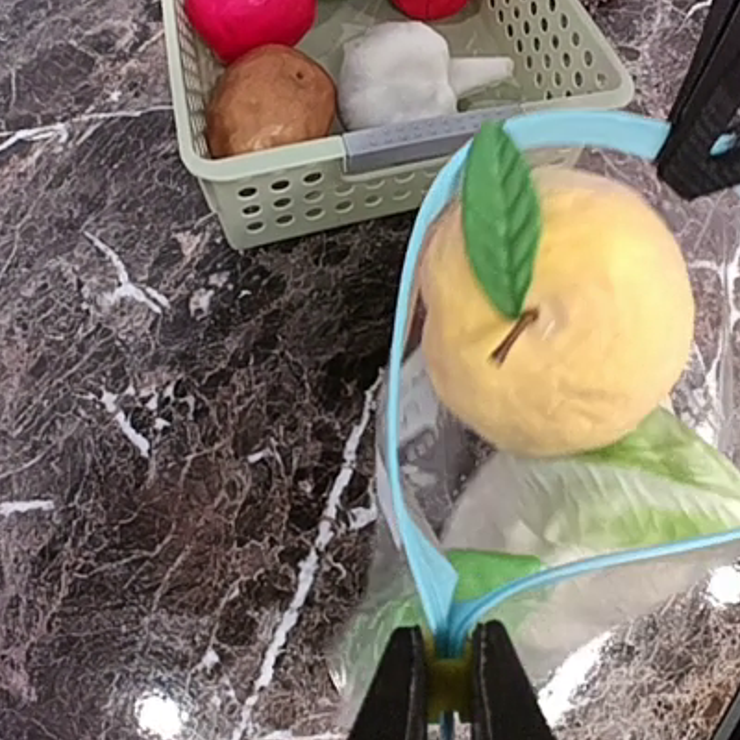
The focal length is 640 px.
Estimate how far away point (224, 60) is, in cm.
33.3
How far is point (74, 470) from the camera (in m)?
0.258
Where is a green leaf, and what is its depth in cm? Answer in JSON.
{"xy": [502, 217], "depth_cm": 13.6}
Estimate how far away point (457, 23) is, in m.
0.394
